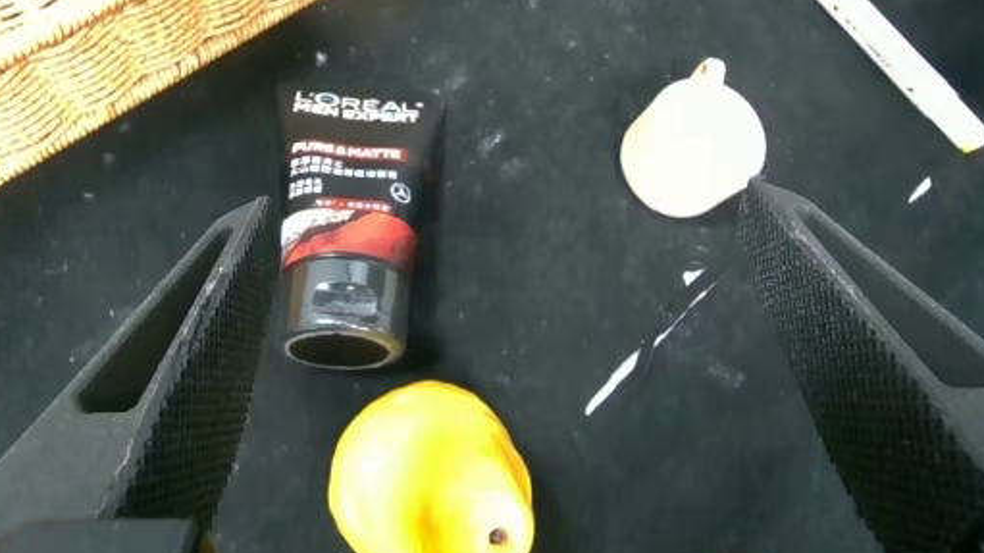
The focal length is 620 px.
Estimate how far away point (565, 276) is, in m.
0.28
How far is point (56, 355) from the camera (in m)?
0.24
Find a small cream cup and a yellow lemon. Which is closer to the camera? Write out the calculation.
Small cream cup: pixel (690, 145), depth: about 27.4 cm
Yellow lemon: pixel (428, 476), depth: about 18.7 cm
Compare the depths: 18.7 < 27.4
Closer: yellow lemon
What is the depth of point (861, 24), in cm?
34.6
